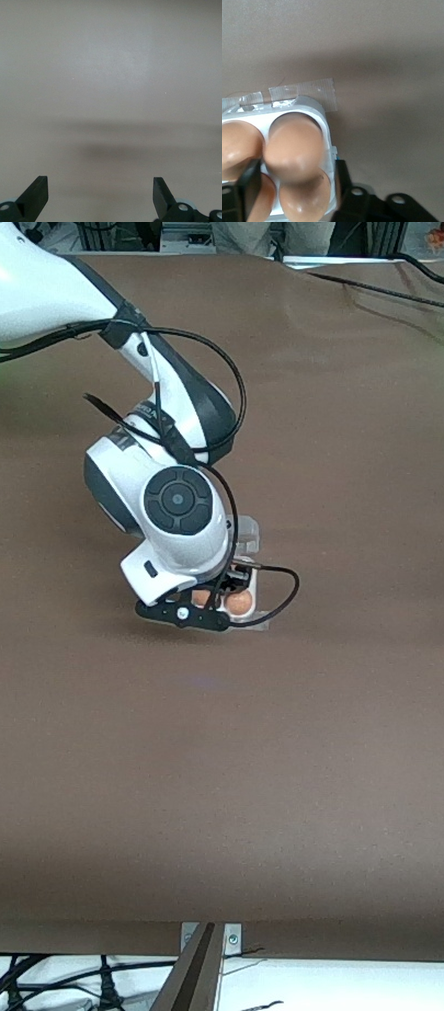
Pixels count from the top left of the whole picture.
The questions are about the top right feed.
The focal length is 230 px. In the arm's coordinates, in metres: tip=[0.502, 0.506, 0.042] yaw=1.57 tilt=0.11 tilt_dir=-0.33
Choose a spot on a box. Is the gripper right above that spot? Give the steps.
Box: pixel (320, 118)
Spot straight below the gripper: (298, 171)
Offset right in the image ~ 0.016 m
Offset up in the image ~ 0.037 m
Image right, in the arm's axes = (cos(yaw), sin(yaw)) = (cos(1.57), sin(1.57)) = (0.001, 1.000)
Image up, in the arm's axes = (-sin(yaw), cos(yaw)) = (-1.000, 0.001)
Move = offset right * image right + offset up * image up = 0.016 * (0.001, 1.000) + 0.037 * (-1.000, 0.001) = (-0.037, 0.016) m
Goal = tip + move = (0.502, 0.506) + (-0.037, 0.016) = (0.465, 0.522) m
Length of the move = sqrt((-0.037)**2 + 0.016**2) = 0.040 m
Lined up (within 0.02 m)? 0.040 >= 0.02, so no
